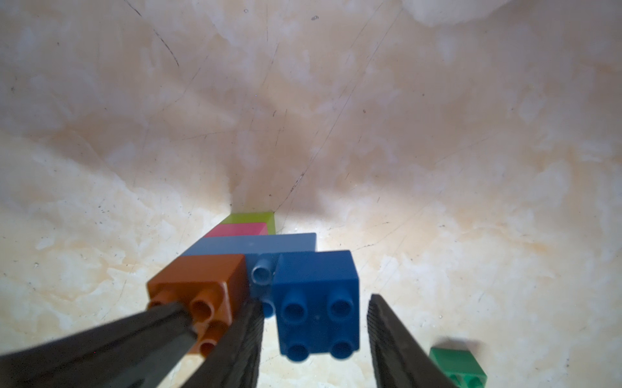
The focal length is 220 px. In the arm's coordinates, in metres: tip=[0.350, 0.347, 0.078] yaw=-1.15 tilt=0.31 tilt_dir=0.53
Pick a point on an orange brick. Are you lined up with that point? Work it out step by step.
Orange brick: at (204, 282)
Spot straight below the gripper: (313, 315)
Error right in the image ≈ -0.039 m
Error up in the image ≈ 0.022 m
Image right, in the arm's axes = (cos(yaw), sin(yaw)) = (cos(-1.15), sin(-1.15)) = (0.408, -0.913)
Image up, in the arm's axes = (-sin(yaw), cos(yaw)) = (0.913, 0.408)
Move = error right × image right + error up × image up = -0.039 × (0.408, -0.913) + 0.022 × (0.913, 0.408) = (0.004, 0.045) m
New position = tip + move = (0.350, 0.347) + (0.004, 0.045) = (0.354, 0.392) m
Distance to move = √(0.004² + 0.045²) = 0.045 m
Lined up (within 0.02 m)? 0.045 ≥ 0.02, so no
